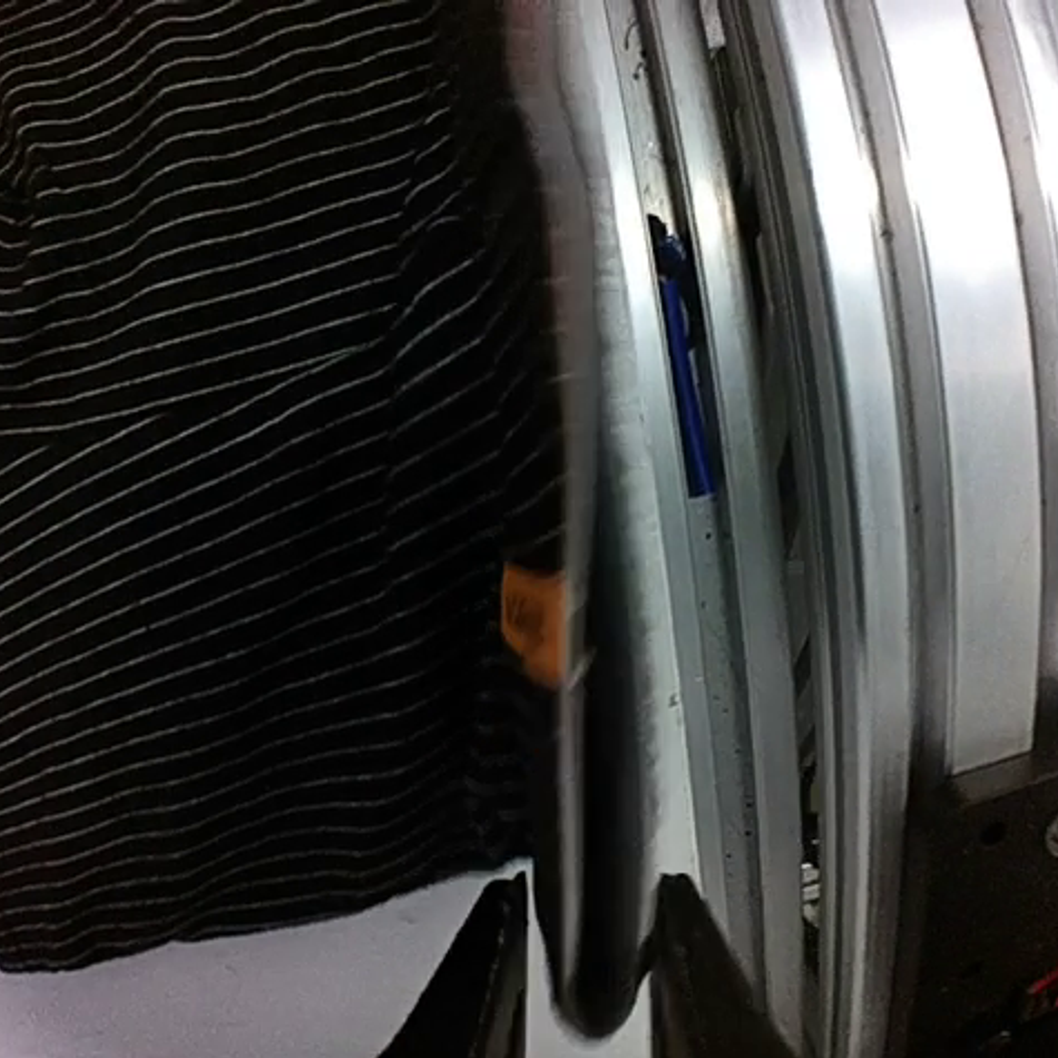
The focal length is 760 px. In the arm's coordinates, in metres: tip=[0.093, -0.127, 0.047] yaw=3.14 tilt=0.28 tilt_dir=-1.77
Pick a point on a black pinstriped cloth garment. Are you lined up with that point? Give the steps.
Black pinstriped cloth garment: at (232, 433)
Going straight down, the gripper lands at: (575, 776)
Offset right in the picture: about -0.057 m
Offset up in the picture: about 0.063 m
Picture right, in the arm's axes = (cos(yaw), sin(yaw)) = (cos(3.14), sin(3.14)) = (-1.000, 0.002)
Picture up, in the arm's axes = (-sin(yaw), cos(yaw)) = (-0.002, -1.000)
Move = offset right * picture right + offset up * picture up = -0.057 * (-1.000, 0.002) + 0.063 * (-0.002, -1.000) = (0.057, -0.063) m
Goal = tip + move = (0.093, -0.127) + (0.057, -0.063) = (0.150, -0.190) m
Length of the move = sqrt(0.057^2 + (-0.063)^2) = 0.085 m
Lined up (within 0.02 m)? 0.085 >= 0.02, so no
